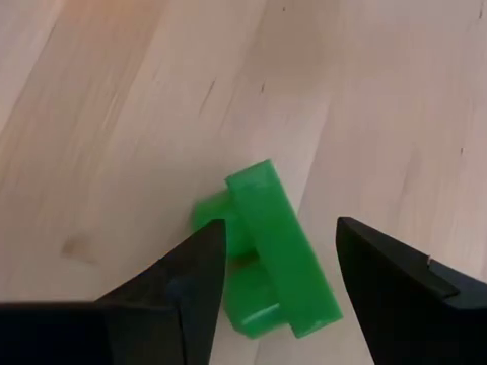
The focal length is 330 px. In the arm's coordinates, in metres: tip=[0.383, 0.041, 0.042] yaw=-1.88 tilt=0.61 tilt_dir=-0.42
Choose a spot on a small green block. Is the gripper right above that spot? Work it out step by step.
Small green block: pixel (268, 258)
Going straight down, the gripper lands at: (274, 240)
Offset right in the image ≈ -0.002 m
Offset up in the image ≈ -0.007 m
Image right, in the arm's axes = (cos(yaw), sin(yaw)) = (cos(-1.88), sin(-1.88)) = (-0.304, -0.953)
Image up, in the arm's axes = (-sin(yaw), cos(yaw)) = (0.953, -0.304)
Move = offset right × image right + offset up × image up = -0.002 × (-0.304, -0.953) + (-0.007) × (0.953, -0.304) = (-0.006, 0.004) m
Target = tip + move = (0.383, 0.041) + (-0.006, 0.004) = (0.377, 0.045) m
Distance to move = √((-0.006)² + 0.004²) = 0.007 m
Lined up (within 0.02 m)? 0.007 < 0.02, so yes
